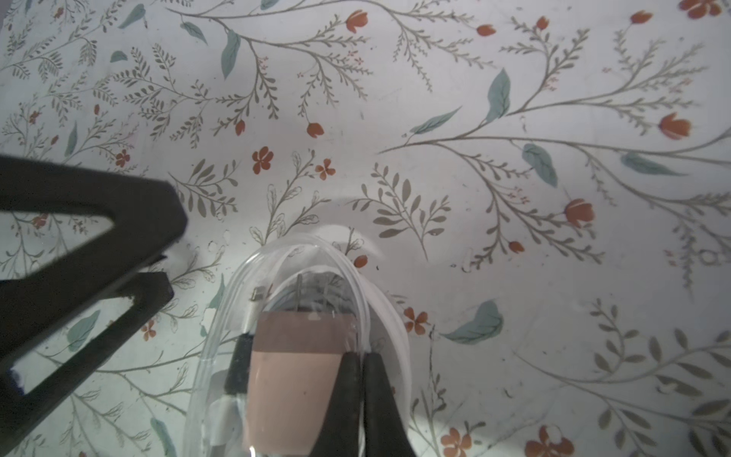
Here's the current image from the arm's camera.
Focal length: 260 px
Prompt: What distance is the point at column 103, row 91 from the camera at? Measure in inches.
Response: 8.8 in.

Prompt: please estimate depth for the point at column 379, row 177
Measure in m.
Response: 0.144 m.

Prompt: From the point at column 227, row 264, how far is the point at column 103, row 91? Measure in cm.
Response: 20.6 cm.

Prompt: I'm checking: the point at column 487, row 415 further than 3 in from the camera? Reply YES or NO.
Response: YES.

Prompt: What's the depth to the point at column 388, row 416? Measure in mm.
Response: 65 mm.

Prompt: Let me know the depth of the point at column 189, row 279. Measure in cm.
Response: 16.3 cm.

